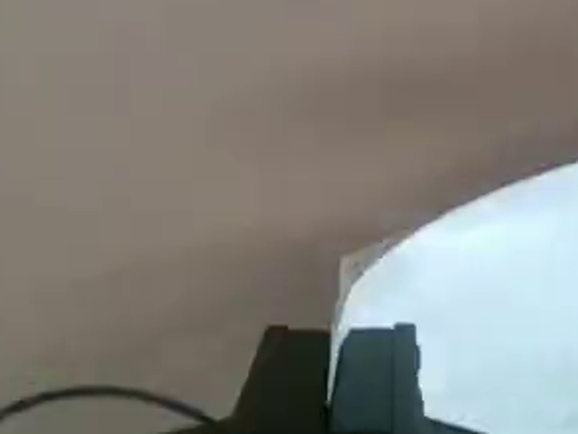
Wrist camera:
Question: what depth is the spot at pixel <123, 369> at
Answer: The depth is 0.351 metres.

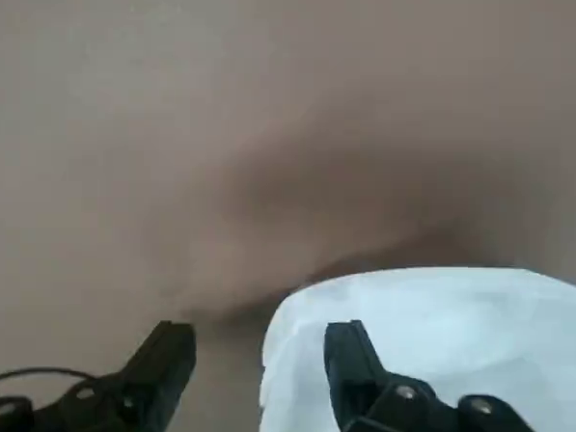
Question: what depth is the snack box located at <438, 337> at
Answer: The depth is 0.177 metres.

